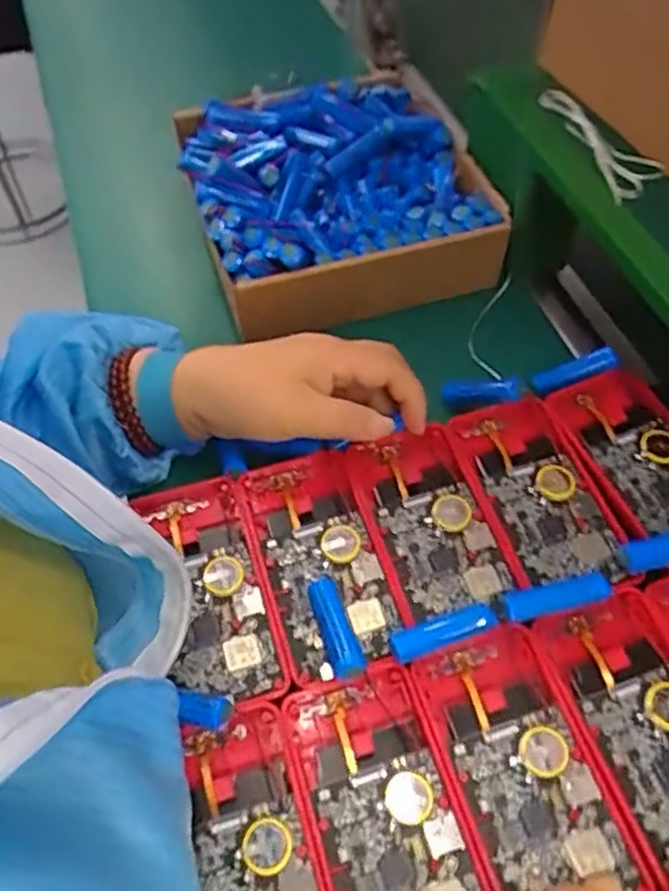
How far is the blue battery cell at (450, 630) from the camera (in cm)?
34.2
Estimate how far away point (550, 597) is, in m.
0.342
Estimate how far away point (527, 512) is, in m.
0.383
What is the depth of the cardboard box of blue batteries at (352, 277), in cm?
49.5
